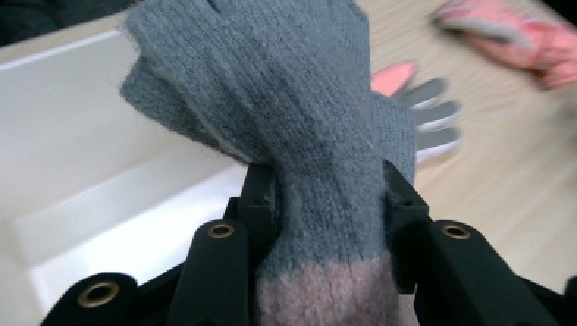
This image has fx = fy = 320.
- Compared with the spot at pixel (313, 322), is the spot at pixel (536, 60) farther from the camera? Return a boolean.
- true
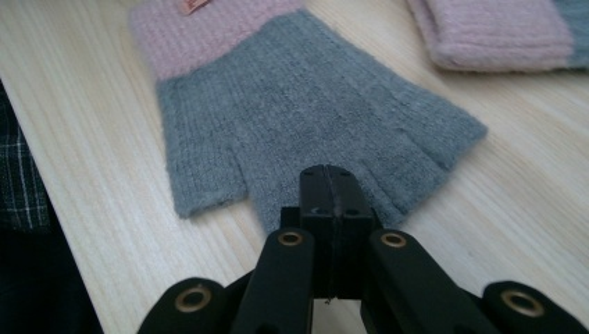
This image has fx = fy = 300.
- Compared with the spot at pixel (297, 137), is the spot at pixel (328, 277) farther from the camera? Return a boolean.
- false
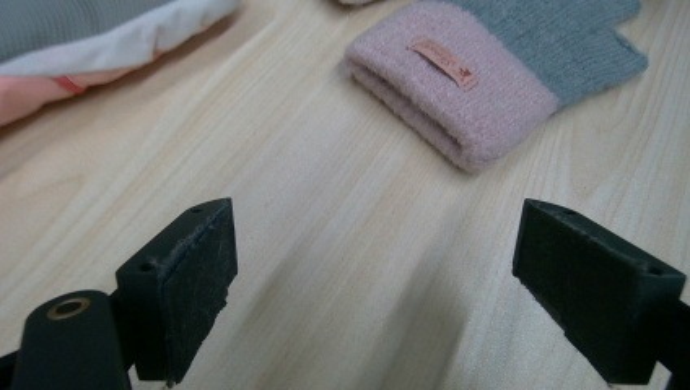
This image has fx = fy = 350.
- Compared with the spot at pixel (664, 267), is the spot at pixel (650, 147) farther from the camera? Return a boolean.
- true
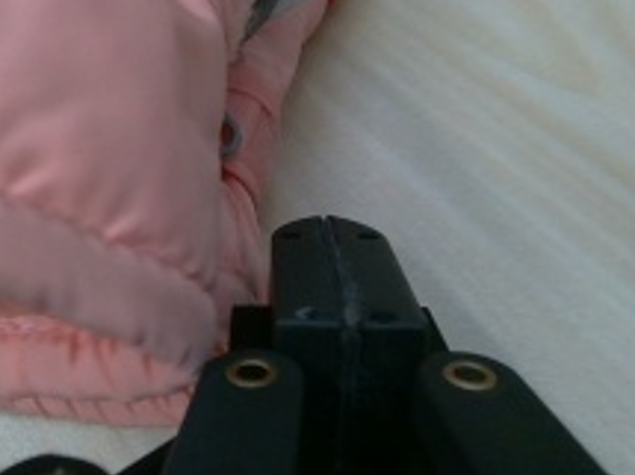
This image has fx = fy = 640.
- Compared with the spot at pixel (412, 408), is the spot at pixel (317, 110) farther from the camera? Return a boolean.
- true
